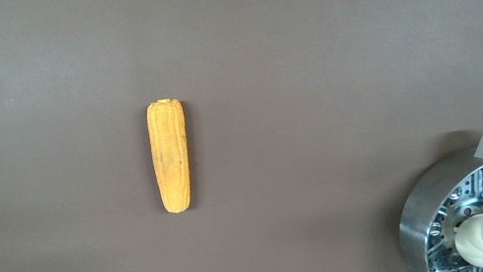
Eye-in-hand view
the corn width, estimated	5 cm
est. length of the corn	16 cm
